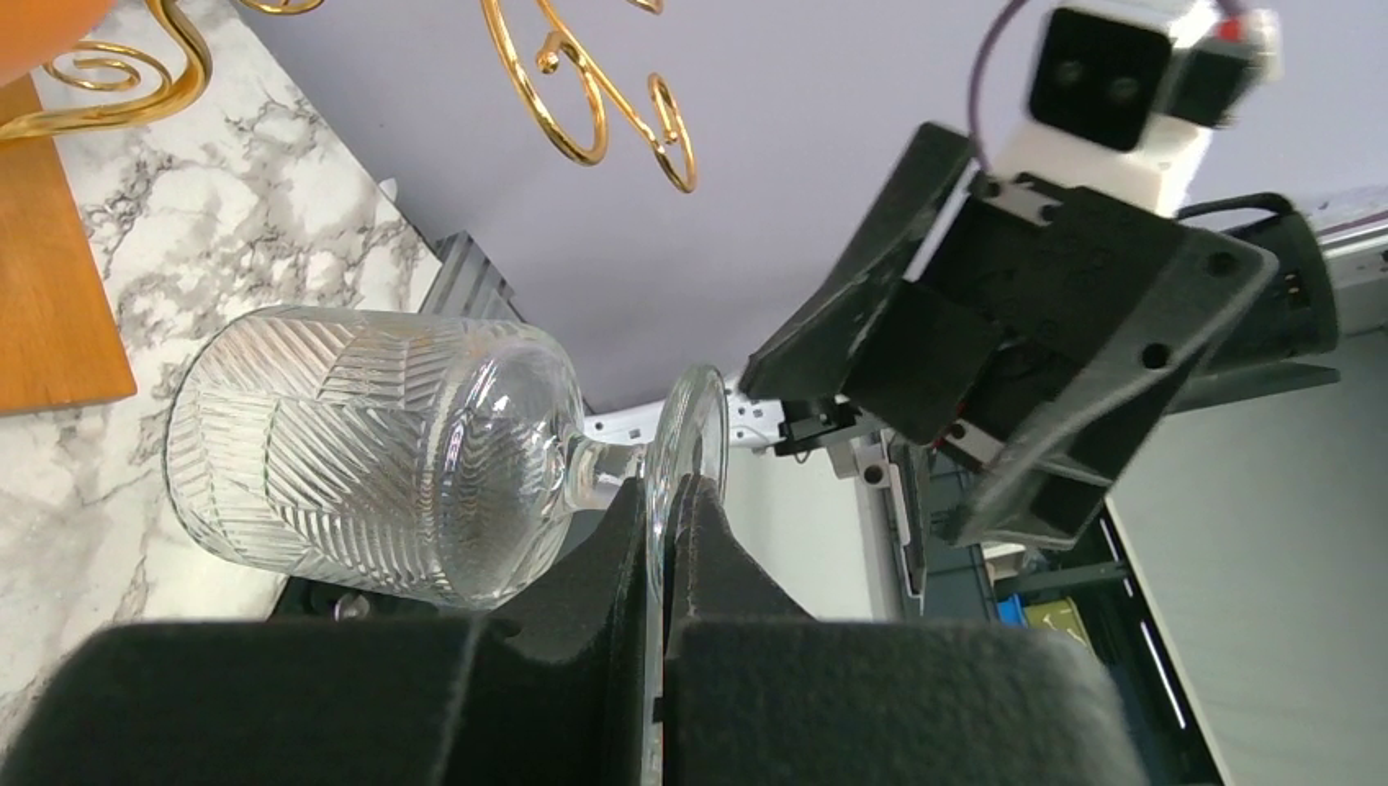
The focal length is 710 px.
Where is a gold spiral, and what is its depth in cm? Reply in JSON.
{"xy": [175, 94], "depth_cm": 29.5}
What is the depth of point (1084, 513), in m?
0.218
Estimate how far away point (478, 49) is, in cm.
58.9
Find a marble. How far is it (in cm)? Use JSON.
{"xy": [238, 216], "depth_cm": 48.4}
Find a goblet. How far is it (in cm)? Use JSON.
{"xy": [383, 462], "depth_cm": 13.9}
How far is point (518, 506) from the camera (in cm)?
15.2
